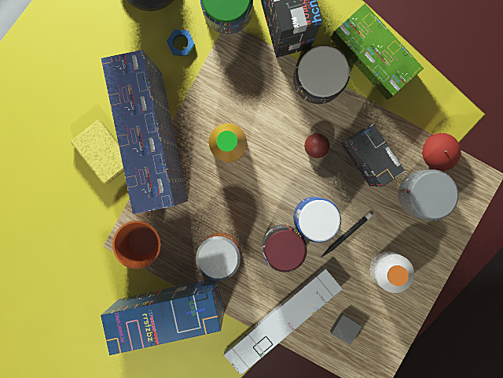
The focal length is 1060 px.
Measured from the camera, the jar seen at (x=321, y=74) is 1.56 m away.
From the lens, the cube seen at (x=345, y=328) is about 1.65 m away.
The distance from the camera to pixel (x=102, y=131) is 1.65 m.
